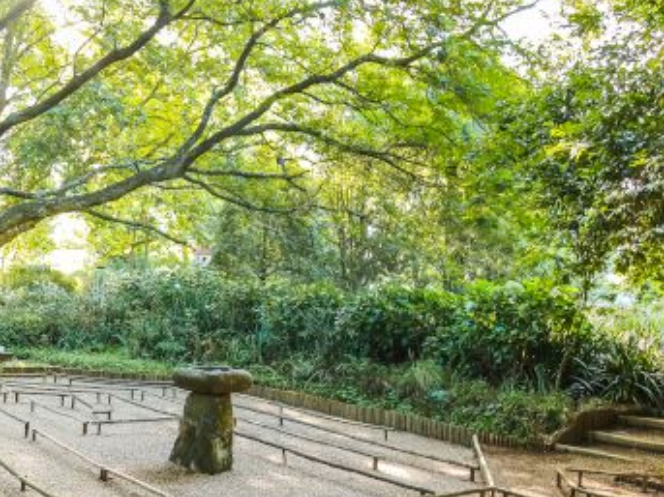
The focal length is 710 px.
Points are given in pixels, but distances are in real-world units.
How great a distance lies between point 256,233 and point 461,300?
20.5 feet

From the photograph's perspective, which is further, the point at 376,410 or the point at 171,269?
the point at 171,269

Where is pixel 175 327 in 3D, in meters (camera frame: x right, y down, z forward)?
(-3.05, 1.54, 13.64)

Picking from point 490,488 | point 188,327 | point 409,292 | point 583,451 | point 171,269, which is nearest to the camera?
point 490,488

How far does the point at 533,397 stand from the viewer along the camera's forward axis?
8519 mm

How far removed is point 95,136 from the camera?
13.2 meters

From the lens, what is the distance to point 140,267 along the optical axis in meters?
18.6

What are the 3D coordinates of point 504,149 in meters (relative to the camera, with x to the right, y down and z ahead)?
(2.03, -1.17, 8.72)

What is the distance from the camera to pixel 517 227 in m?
10.3

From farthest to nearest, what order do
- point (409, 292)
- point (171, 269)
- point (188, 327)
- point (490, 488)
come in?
point (171, 269) > point (188, 327) > point (409, 292) > point (490, 488)

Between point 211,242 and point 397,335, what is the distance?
6.44 metres

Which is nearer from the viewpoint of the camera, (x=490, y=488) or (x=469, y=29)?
(x=490, y=488)

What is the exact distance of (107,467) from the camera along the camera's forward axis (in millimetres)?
5869

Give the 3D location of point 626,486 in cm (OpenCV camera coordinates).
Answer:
(258, 211, 659)

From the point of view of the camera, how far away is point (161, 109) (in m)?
14.6

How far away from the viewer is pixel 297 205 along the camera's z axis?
12.5 metres

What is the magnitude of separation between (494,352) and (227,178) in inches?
236

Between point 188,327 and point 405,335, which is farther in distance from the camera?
point 188,327

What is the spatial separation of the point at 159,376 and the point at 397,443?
5.09m

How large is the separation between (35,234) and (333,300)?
15131 millimetres

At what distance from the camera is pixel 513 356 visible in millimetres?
9294

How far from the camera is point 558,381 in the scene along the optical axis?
8.89 meters

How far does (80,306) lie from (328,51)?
26.0 ft
